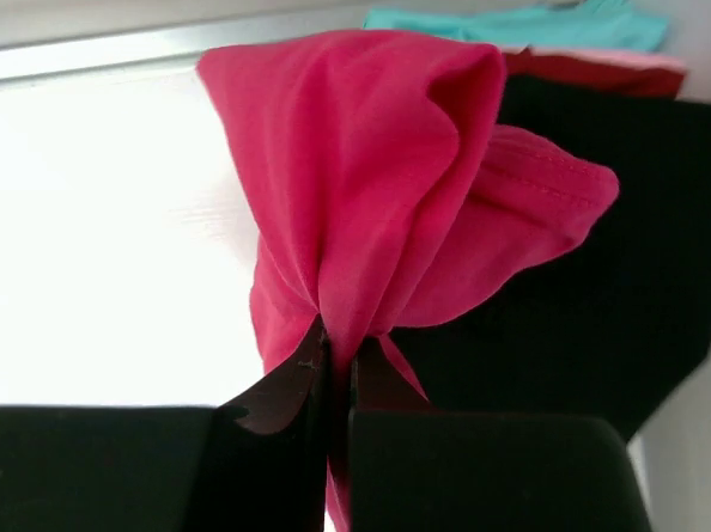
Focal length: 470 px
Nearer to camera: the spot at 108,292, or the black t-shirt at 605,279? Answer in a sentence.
Depth-wise, of the spot at 108,292 and the black t-shirt at 605,279, the nearer is the black t-shirt at 605,279.
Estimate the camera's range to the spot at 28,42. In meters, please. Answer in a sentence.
From where the picture was taken, the spot at 28,42 is about 0.334 m away.
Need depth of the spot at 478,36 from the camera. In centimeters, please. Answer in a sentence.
The spot at 478,36 lies at roughly 33.0 cm from the camera.
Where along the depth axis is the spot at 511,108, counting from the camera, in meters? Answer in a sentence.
Relative to the camera, the spot at 511,108 sits at a depth of 0.281 m.
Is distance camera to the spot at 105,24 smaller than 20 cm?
no
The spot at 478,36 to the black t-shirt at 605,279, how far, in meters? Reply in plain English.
Straight-line distance, the spot at 478,36 to the black t-shirt at 605,279: 0.190 m.
